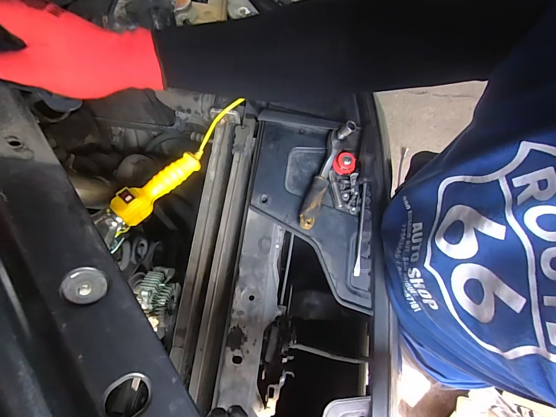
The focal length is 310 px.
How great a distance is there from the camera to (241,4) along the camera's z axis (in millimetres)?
628

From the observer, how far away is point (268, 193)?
0.495 meters

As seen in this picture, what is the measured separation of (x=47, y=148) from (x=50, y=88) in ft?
0.172

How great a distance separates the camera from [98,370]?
209mm

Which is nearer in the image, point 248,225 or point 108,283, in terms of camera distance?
point 108,283

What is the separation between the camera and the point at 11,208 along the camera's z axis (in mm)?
237

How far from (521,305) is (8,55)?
46.2 centimetres

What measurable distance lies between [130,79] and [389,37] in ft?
0.845

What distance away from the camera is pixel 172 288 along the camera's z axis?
738mm

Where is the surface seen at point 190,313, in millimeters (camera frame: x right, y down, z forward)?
(-124, 149, 437)

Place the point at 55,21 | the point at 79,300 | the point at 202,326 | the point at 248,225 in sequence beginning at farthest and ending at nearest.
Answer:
the point at 248,225, the point at 202,326, the point at 55,21, the point at 79,300

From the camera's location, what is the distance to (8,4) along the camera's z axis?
9.56 inches

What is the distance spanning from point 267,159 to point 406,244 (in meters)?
0.248

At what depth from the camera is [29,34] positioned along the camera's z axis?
0.830ft

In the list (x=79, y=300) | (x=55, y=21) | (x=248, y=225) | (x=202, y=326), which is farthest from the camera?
(x=248, y=225)

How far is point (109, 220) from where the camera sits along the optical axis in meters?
0.468

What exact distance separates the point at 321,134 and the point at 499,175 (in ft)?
1.057

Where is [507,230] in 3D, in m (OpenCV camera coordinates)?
(0.179, 0.017, 0.240)

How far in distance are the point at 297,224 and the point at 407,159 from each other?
4.222 feet

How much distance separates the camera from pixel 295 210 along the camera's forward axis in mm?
489

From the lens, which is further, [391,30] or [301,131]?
[301,131]

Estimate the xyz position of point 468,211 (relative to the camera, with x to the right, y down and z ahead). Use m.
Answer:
(0.173, 0.003, 0.280)

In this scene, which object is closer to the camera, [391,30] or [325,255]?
[391,30]
